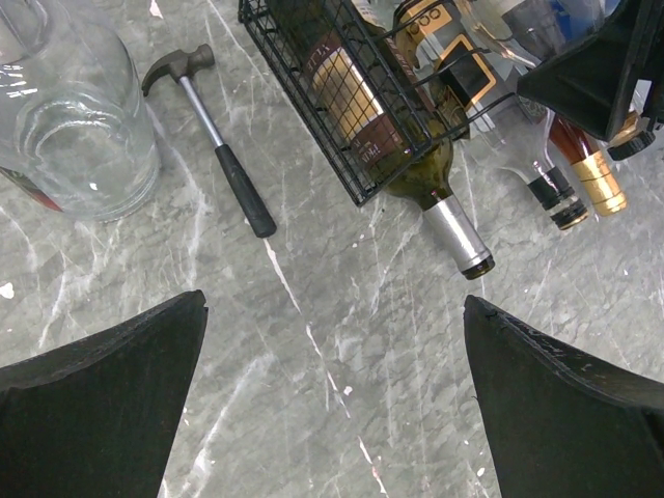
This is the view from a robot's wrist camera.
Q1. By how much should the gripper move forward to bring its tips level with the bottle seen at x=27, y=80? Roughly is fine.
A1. 10 cm

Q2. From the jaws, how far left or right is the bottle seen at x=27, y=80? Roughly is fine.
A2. 14 cm to the left

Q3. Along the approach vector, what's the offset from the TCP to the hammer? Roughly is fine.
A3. 26 cm

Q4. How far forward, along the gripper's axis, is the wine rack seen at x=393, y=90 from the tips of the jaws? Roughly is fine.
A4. 23 cm

